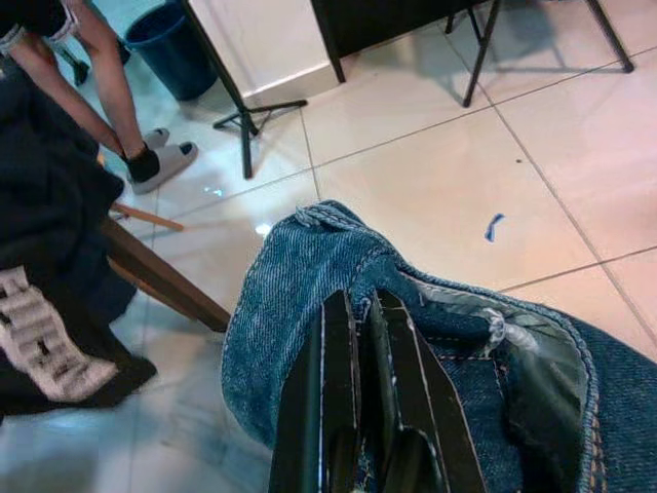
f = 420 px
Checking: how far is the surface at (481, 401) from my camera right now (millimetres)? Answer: 120 mm
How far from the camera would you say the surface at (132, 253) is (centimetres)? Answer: 64.4 cm
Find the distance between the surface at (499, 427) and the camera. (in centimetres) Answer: 11.5 cm
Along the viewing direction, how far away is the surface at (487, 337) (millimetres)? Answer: 119 mm
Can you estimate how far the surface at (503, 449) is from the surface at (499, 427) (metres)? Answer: 0.005 m
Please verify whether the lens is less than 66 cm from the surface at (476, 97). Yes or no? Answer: no
